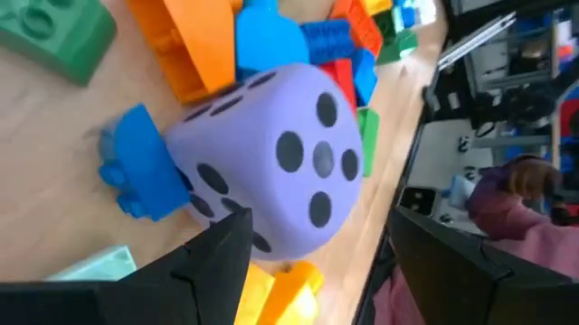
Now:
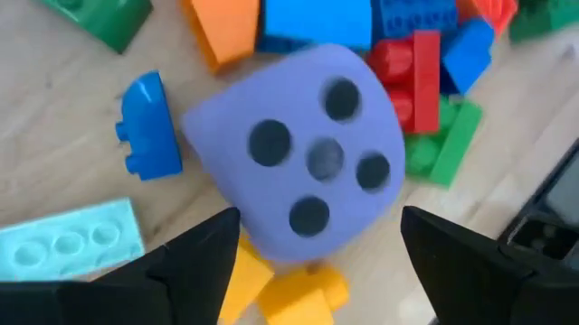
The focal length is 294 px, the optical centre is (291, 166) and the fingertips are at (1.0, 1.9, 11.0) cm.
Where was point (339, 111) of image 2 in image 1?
[327, 119]
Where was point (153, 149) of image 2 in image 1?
[155, 183]
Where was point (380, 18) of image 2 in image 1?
[310, 49]
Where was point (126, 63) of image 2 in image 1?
[92, 97]
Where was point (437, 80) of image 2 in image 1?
[354, 95]
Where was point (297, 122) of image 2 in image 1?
[304, 131]
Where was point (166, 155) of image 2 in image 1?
[170, 188]
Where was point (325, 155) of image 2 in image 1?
[323, 156]
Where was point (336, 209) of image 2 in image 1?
[335, 201]
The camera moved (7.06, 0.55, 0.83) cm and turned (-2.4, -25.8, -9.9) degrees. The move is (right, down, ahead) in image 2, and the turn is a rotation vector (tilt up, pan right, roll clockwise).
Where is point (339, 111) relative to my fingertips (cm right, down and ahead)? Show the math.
Match in image 1: (327, 119)
Lens distortion: small
With the camera's turn undone = (327, 119) rotated by (2.4, 25.8, 9.9) degrees = (492, 117)
Shift in x = 492 − 339 = 153 px
Pixels from centre = 492 − 291 = 201 px
Depth = (focal length × move right − pixels from centre × move ahead) ÷ shift = (294 × 7.06 − 201 × 0.83) ÷ 153 = (2075.64 − 166.83) ÷ 153 = 1908.81 ÷ 153 = 12.5 cm
Right of the camera = (x − centre x) × depth ÷ focal length = (339 − 291) × 12.5 ÷ 294 = 2.0 cm
Down from the camera = (y − centre y) × depth ÷ focal length = (111 − 166) × 12.5 ÷ 294 = -2.3 cm
From the fingertips = (right, down, depth) − fingertips = (2.0, -2.3, 12.5) − (1.0, 1.9, 11.0) = (1.0, -4.2, 1.5) cm
Between the fingers? no
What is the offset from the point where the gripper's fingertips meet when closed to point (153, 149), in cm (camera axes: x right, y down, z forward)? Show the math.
Match in image 1: (155, 183)
Lens distortion: small
With the camera's turn undone = (155, 183) rotated by (2.4, 25.8, 9.9) degrees = (296, 159)
Shift in x = 296 − 153 = 143 px
Pixels from centre = 296 − 291 = 5 px
Depth = (focal length × move right − pixels from centre × move ahead) ÷ shift = (294 × 7.06 − 5 × 0.83) ÷ 143 = (2075.64 − 4.15) ÷ 143 = 2071.49 ÷ 143 = 14.5 cm
Right of the camera = (x − centre x) × depth ÷ focal length = (153 − 291) × 14.5 ÷ 294 = -6.8 cm
Down from the camera = (y − centre y) × depth ÷ focal length = (149 − 166) × 14.5 ÷ 294 = -0.8 cm
From the fingertips = (right, down, depth) − fingertips = (-6.8, -0.8, 14.5) − (1.0, 1.9, 11.0) = (-7.8, -2.7, 3.5) cm
Between the fingers? no
